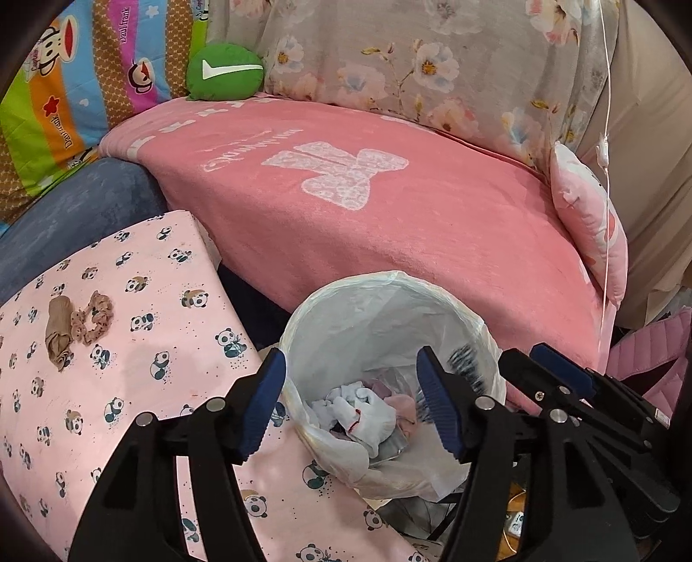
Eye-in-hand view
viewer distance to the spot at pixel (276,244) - 414 millimeters
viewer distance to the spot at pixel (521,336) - 310 millimeters
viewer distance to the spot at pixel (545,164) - 651 millimeters
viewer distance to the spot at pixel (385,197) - 410 millimeters
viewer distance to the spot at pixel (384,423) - 381 millimeters
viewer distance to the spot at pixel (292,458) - 186 millimeters
